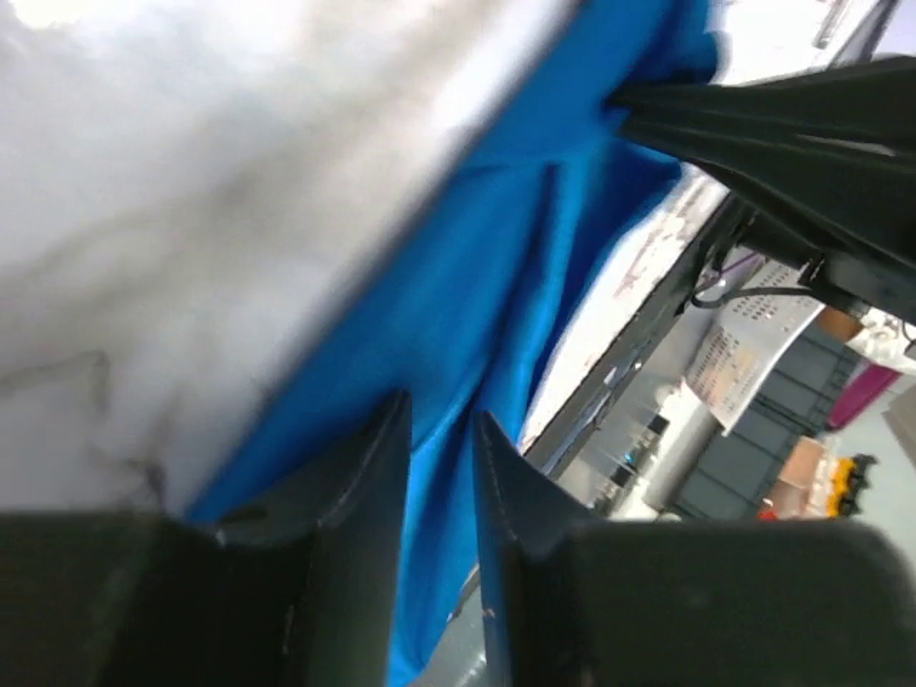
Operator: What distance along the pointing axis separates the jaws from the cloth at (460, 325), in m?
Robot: 0.021 m
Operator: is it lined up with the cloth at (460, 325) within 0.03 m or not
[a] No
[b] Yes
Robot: [b] Yes
